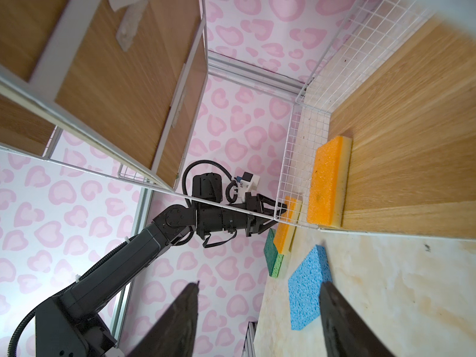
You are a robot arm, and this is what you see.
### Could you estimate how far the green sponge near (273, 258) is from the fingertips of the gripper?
0.411 m

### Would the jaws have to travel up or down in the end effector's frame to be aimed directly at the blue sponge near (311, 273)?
down

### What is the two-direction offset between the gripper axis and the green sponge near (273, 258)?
right: 0.043 m, down: 0.289 m

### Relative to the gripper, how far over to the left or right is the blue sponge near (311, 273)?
right: 0.083 m

